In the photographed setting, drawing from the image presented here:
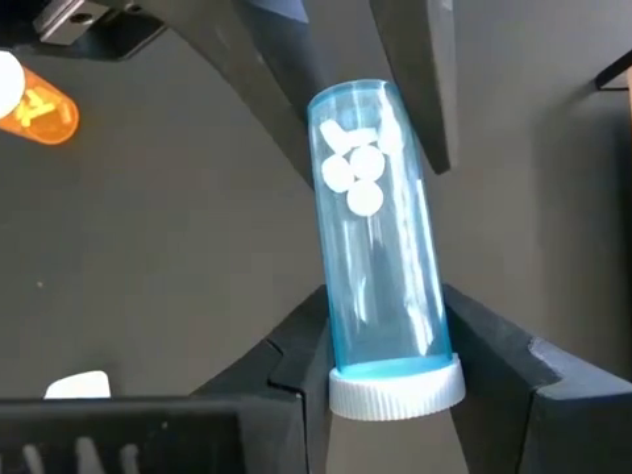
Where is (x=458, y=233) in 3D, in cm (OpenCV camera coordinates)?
(10.4, -0.2, 30.1)

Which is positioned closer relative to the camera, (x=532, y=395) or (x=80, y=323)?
(x=532, y=395)

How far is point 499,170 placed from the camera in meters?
0.302

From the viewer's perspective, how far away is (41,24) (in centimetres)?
12.8

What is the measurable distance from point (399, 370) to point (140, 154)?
0.293m

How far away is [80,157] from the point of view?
320 millimetres

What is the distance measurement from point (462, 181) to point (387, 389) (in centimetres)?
26.0

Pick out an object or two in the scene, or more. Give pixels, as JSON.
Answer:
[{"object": "clear blue bottle", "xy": [381, 237]}]

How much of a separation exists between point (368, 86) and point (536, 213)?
0.859 feet

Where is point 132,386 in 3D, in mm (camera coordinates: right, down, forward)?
(-127, 104, 308)

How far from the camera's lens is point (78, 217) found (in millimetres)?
318

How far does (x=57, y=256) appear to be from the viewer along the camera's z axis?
31.7 centimetres

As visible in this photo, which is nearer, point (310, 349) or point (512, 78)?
point (310, 349)

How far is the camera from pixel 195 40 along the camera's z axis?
0.095 meters

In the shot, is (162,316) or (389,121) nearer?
(389,121)

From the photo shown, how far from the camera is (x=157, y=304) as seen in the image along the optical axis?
311 mm

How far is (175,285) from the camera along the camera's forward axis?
31.1cm

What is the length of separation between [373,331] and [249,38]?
0.065 meters
